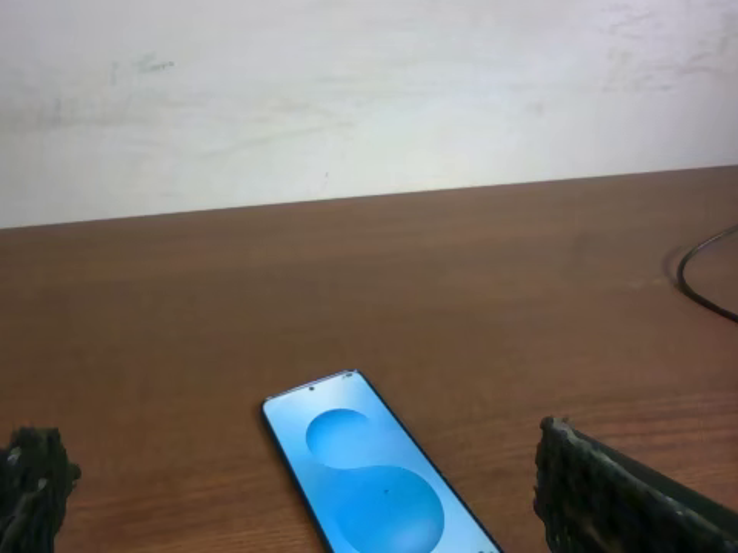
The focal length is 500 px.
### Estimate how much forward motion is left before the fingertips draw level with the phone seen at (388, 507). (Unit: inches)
4.4

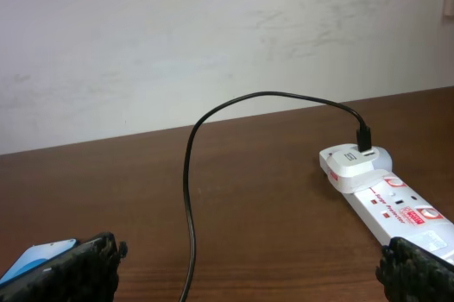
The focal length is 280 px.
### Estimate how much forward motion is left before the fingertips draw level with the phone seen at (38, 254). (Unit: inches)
7.4

